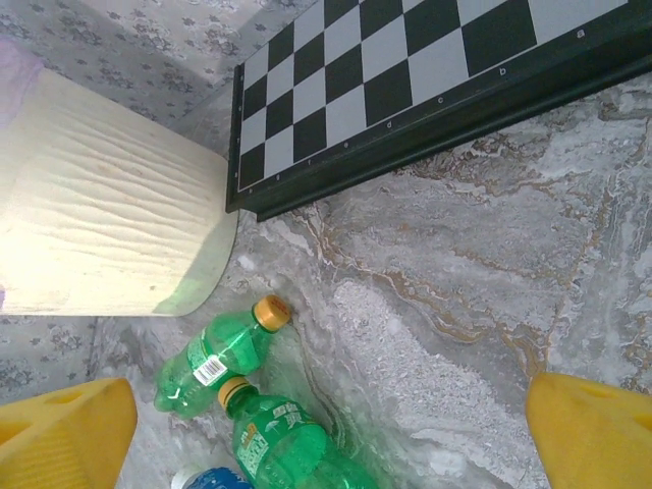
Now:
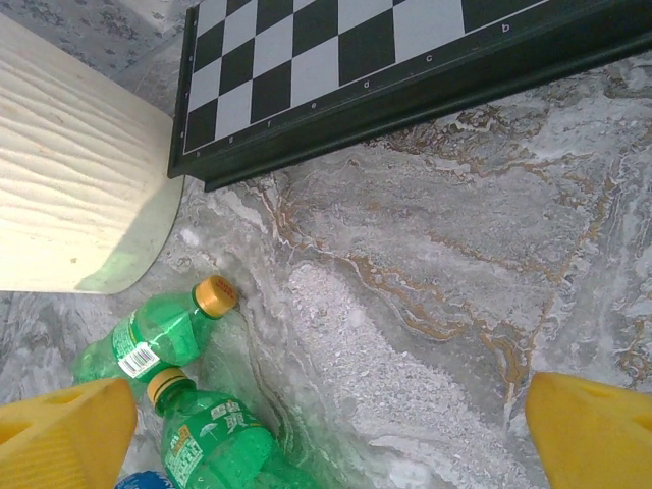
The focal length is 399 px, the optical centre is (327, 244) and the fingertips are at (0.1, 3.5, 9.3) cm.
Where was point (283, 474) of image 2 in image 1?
[337, 463]
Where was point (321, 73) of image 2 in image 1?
[351, 117]
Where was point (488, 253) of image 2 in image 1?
[505, 263]
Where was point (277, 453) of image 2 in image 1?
[331, 447]
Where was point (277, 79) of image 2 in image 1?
[314, 124]
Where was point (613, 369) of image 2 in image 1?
[620, 360]
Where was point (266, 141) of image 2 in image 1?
[308, 176]
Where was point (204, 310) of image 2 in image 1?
[262, 325]
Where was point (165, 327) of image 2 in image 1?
[229, 342]
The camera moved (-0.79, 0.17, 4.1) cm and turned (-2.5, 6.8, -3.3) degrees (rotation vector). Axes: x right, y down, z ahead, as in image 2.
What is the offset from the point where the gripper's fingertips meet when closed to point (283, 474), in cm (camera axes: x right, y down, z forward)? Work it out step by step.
Same point in image 1: (337, 463)
Lens distortion: small
Corrected for the turn = (337, 463) rotated by (2.5, -6.8, 3.3) degrees = (278, 441)
Disparity in y = 441 - 474 = -33 px
Pixels from centre = 441 - 244 = 197 px
Depth = (focal length * move down - pixels from centre * move ahead) / disparity = (399 * 0.17 - 197 * 4.1) / (-33) = (67.83 - 807.7) / (-33) = -739.87 / (-33) = 22.4 cm
Right of the camera = (x - centre x) * depth / focal length = (283 - 327) * 22.4 / 399 = -2.5 cm
Down from the camera = (y - centre y) * depth / focal length = (474 - 244) * 22.4 / 399 = 12.9 cm
Offset = (right, down, depth) - fingertips = (-2.5, 12.9, 22.4) - (0.1, 3.5, 9.3) = (-2.6, 9.4, 13.1) cm
Between the fingers? no
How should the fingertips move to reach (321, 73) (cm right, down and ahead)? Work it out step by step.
Same point in image 1: (351, 117)
Lens distortion: small
Corrected for the turn = (351, 117) rotated by (2.5, -6.8, 3.3) degrees = (311, 98)
Disparity in y = 98 - 73 = 25 px
Pixels from centre = 98 - 244 = -146 px
Depth = (focal length * move down - pixels from centre * move ahead) / disparity = (399 * 0.17 - (-146) * 4.1) / 25 = (67.83 - (-598.6)) / 25 = 666.43 / 25 = 26.7 cm
Right of the camera = (x - centre x) * depth / focal length = (321 - 327) * 26.7 / 399 = -0.4 cm
Down from the camera = (y - centre y) * depth / focal length = (73 - 244) * 26.7 / 399 = -11.4 cm
Offset = (right, down, depth) - fingertips = (-0.4, -11.4, 26.7) - (0.1, 3.5, 9.3) = (-0.5, -14.9, 17.4) cm
Between the fingers? no
